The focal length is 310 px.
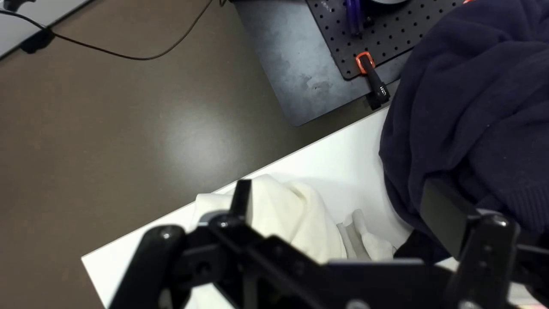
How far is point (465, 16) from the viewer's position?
45.5cm

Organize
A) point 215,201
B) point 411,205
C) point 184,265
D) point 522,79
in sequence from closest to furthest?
1. point 184,265
2. point 522,79
3. point 411,205
4. point 215,201

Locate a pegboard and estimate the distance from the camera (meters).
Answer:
[386, 42], 0.619 meters

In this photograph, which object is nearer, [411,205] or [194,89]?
[411,205]

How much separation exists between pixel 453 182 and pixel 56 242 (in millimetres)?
2123

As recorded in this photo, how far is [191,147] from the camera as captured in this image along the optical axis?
1.669m

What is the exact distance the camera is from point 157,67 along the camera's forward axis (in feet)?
5.515

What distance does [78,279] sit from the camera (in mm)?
1834

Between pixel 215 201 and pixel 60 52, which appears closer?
pixel 215 201

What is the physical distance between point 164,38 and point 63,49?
0.604m

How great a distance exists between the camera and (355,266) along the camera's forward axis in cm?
9.5

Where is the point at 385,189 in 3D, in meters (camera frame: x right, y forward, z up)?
(0.203, 0.586, -0.063)

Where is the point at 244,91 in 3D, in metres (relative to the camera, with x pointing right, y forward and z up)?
(-0.167, 1.613, 0.329)

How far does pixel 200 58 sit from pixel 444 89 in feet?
4.674

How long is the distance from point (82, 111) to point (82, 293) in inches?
41.52

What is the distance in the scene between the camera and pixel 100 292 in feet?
2.276

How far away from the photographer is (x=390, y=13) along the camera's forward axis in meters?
0.616

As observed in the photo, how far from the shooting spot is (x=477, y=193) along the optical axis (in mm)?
461
